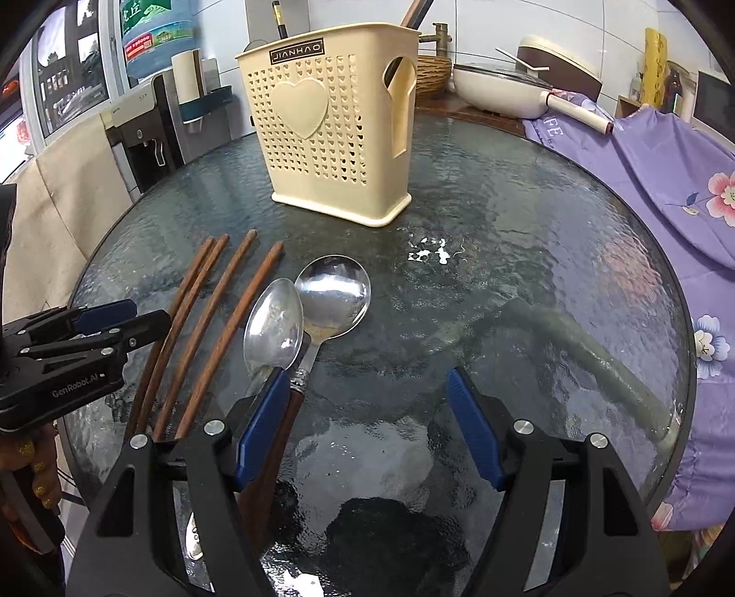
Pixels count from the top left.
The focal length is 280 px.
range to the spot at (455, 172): 29.8 cm
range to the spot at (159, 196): 33.8 cm
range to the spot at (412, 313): 16.5 cm
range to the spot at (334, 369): 14.3 cm
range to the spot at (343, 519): 9.3 cm
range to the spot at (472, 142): 38.6 cm
